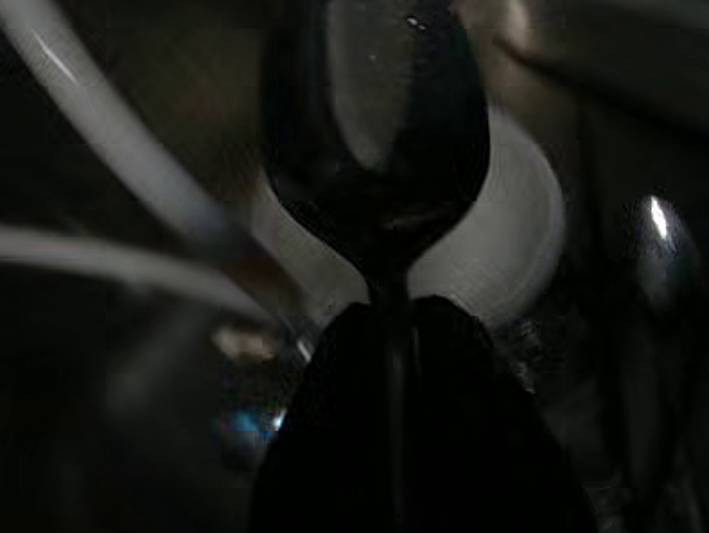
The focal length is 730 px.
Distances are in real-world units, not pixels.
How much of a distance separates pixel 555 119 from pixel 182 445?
0.269 m

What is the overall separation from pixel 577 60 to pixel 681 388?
206 mm

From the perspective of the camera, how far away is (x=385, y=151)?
0.386ft

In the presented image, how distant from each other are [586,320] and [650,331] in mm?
29

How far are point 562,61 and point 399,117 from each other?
35.3 cm

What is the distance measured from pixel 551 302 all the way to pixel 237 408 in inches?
6.34

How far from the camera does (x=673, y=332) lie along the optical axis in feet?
1.137

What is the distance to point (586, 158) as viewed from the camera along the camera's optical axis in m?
0.405

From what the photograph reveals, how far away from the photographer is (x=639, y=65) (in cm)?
42.8

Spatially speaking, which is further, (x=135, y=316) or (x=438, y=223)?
(x=135, y=316)

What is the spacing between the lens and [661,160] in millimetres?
395

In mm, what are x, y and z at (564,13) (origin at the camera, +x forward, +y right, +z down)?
(448, 129, -156)

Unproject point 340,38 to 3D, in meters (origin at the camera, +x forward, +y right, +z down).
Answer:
(0.120, -0.002, -0.038)

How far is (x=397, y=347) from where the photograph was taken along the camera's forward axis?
9.6cm

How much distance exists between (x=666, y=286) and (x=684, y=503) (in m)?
0.103

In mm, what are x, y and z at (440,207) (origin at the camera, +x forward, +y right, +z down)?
(122, 14, -10)

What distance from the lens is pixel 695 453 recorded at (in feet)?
1.035

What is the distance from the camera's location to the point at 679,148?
0.396 meters

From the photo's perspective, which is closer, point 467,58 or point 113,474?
point 467,58

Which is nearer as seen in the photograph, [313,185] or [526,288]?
[313,185]

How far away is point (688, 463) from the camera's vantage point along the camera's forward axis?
314 mm
